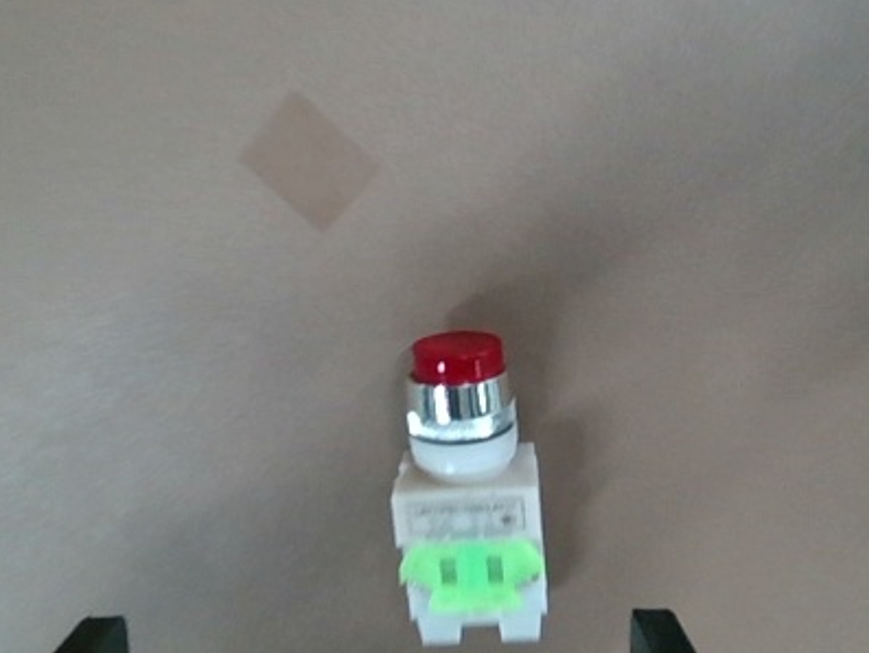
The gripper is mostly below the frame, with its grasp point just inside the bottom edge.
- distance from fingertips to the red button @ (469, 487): 54 mm.
